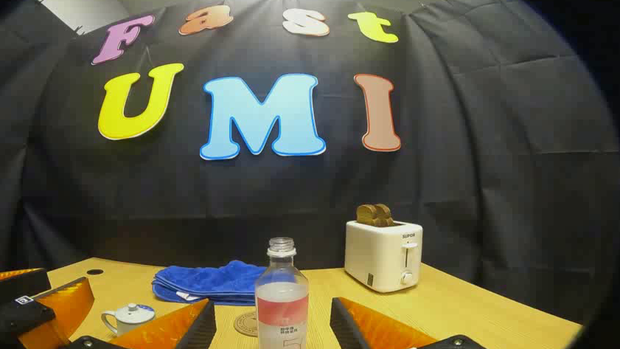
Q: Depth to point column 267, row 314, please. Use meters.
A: 0.193 meters
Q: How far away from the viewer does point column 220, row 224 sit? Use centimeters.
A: 60.7 centimeters
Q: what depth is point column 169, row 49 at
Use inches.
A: 26.2 inches
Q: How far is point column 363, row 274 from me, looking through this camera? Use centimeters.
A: 50.2 centimeters
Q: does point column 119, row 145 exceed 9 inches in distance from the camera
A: Yes
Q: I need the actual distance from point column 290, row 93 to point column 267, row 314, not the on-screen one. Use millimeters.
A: 672 millimeters
